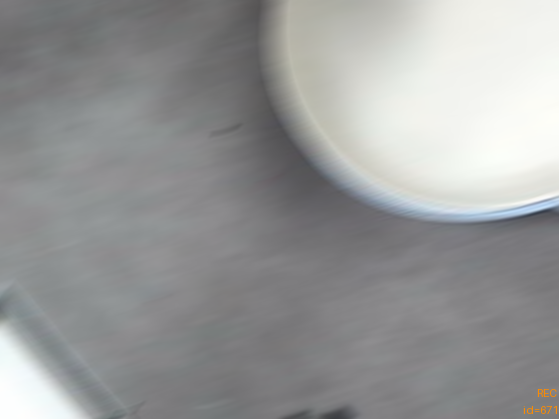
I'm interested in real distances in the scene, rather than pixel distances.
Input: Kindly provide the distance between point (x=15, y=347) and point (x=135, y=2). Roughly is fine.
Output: 22 centimeters
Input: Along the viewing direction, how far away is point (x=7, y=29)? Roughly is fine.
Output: 51 centimeters
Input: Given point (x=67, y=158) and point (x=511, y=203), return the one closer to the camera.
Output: point (x=511, y=203)
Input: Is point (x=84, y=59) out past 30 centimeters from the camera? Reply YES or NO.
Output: YES
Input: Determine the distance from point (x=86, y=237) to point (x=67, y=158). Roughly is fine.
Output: 5 centimeters
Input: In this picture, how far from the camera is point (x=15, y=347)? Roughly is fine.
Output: 42 centimeters
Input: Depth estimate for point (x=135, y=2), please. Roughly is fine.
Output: 47 centimeters
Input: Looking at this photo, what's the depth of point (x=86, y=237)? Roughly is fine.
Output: 43 centimeters
